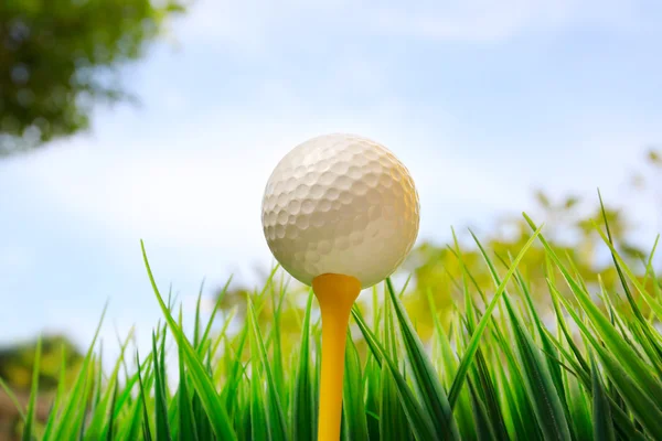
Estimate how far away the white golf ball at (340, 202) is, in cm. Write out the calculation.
Edge pixels: (261, 211), (420, 211)
True span ~ 4.0 cm
Span in the image = 420 - 261 = 159 px
Focal length ~ 1030 px
Depth = focal length * true span / span in the image = 1030 * 4.0 / 159 = 25.9 cm
